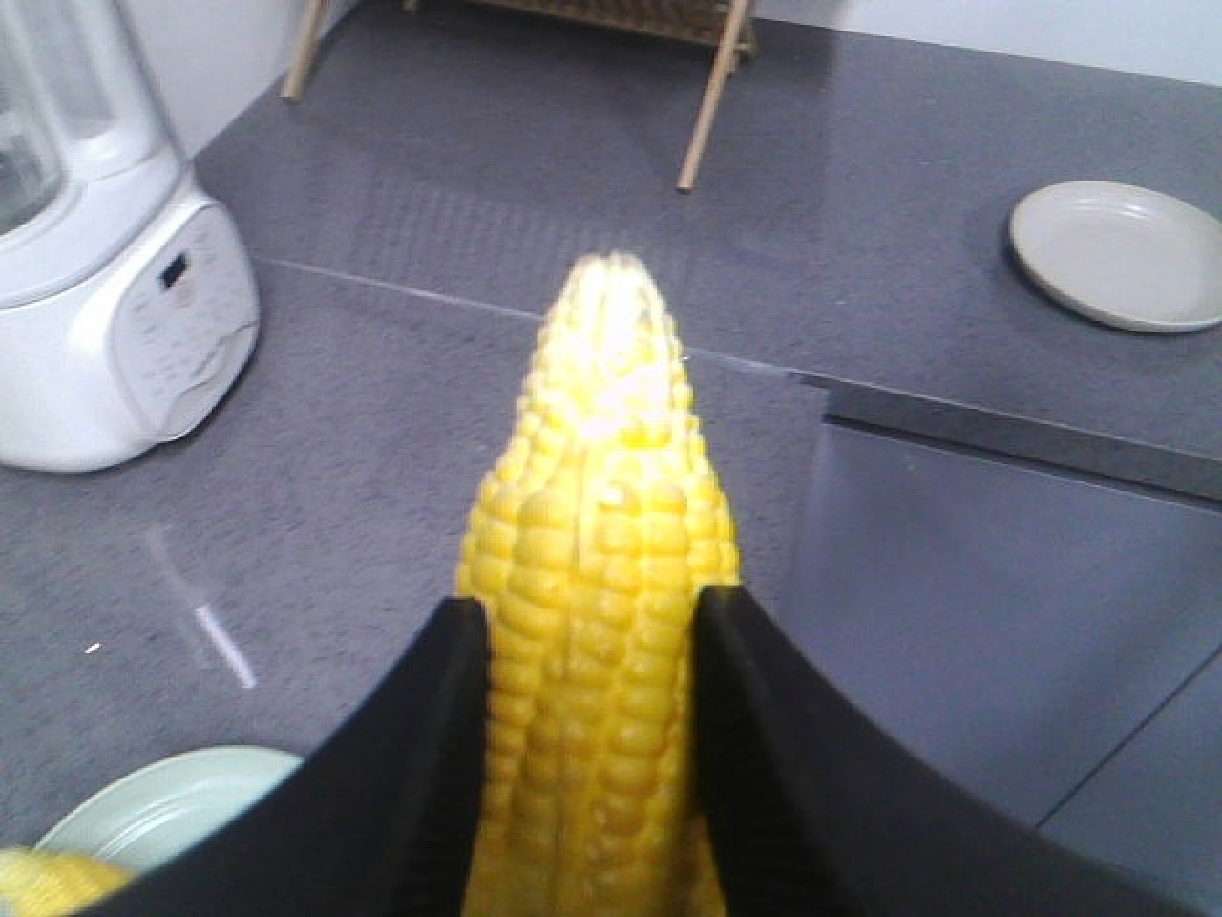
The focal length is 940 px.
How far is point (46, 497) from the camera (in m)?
0.644
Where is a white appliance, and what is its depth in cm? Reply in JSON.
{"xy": [128, 300], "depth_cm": 57.3}
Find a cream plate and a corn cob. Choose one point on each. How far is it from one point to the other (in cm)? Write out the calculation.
Cream plate: pixel (1121, 253), depth ≈ 82.4 cm
Corn cob: pixel (600, 530), depth ≈ 11.3 cm
Difference in the image plane ≈ 48.9 cm
Depth difference = 82.4 - 11.3 = 71.1 cm
Straight-line distance = sqrt(difference in the image plane^2 + depth difference^2) = sqrt(48.9^2 + 71.1^2) = 86.3 cm
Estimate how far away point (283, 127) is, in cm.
97.4
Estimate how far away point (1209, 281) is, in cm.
79.0
